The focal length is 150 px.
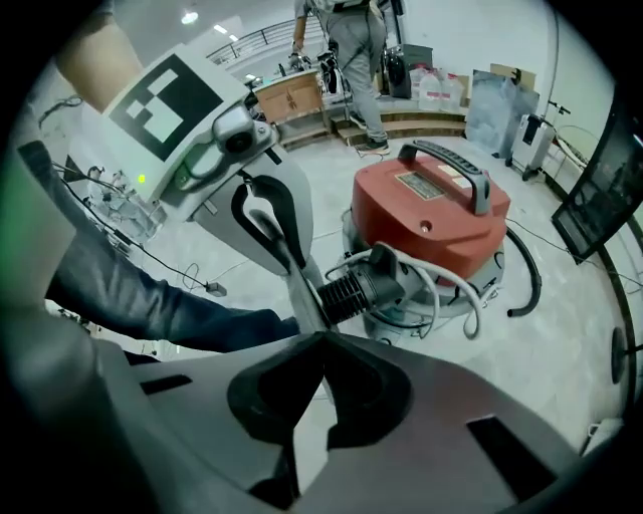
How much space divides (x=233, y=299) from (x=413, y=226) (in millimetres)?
789

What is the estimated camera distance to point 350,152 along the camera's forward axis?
118.0 centimetres

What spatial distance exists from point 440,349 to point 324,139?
6.656 ft

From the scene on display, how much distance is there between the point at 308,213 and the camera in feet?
0.439

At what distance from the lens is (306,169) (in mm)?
1166

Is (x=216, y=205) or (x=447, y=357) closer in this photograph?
(x=216, y=205)

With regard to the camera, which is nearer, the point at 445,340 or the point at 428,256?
the point at 428,256

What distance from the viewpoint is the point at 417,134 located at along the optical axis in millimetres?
1128

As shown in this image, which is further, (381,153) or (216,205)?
(381,153)

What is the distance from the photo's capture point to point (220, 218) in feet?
0.341

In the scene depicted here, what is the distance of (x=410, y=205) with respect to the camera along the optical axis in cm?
14.0

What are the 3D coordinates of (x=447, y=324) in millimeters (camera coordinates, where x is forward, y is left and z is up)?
(416, -428, -234)

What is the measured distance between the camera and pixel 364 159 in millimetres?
1059

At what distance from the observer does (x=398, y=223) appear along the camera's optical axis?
0.441ft

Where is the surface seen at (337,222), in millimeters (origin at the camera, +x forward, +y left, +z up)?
(759, -63, 182)

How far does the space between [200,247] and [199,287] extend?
14.33 inches

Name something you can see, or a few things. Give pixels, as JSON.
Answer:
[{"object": "person", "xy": [358, 40]}]

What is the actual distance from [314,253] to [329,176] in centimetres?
67.6
